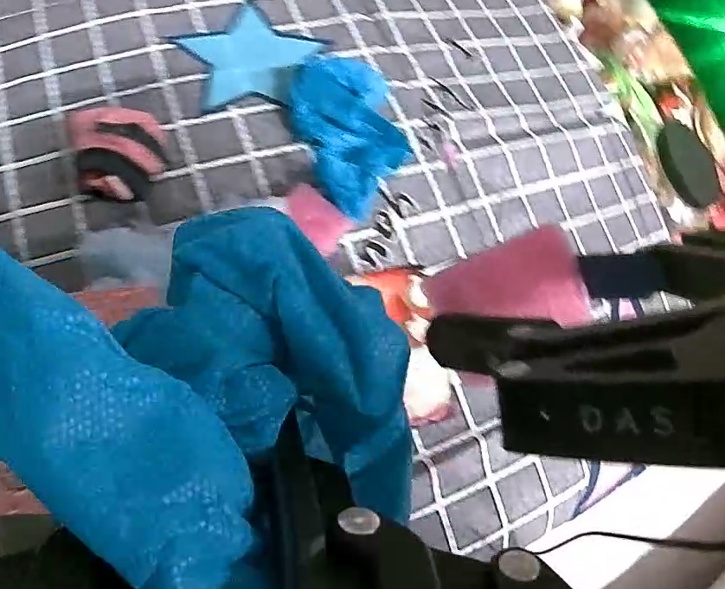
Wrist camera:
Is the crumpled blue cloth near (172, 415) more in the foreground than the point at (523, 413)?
Yes.

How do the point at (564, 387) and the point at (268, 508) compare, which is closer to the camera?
The point at (268, 508).

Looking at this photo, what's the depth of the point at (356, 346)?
~106 mm.

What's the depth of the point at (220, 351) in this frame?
~92 mm.

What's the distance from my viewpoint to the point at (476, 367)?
~164 mm.

